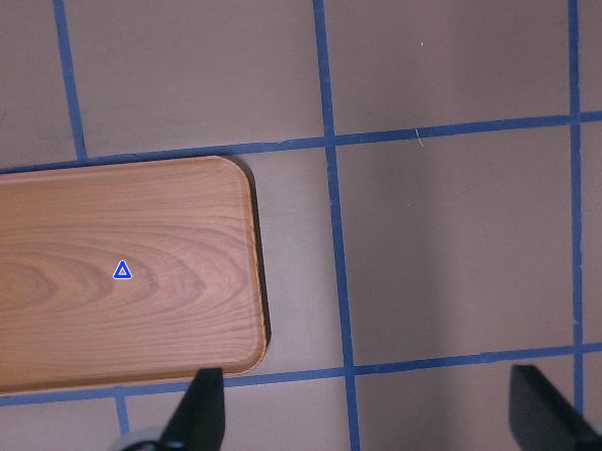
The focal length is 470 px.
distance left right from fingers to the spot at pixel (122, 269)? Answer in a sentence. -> The side offset from the fingertips to the spot at pixel (122, 269) works out to 220 millimeters left.
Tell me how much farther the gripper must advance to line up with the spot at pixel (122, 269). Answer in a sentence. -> Measured along the approach axis, the fingertips are short of the spot at pixel (122, 269) by 311 millimeters.
